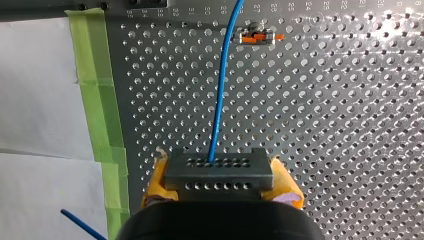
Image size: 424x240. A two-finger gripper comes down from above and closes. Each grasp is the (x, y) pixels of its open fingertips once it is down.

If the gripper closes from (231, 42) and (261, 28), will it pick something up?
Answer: No

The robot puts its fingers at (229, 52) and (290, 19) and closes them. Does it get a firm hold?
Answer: Yes

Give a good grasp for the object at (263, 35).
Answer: [[259, 55], [260, 15]]

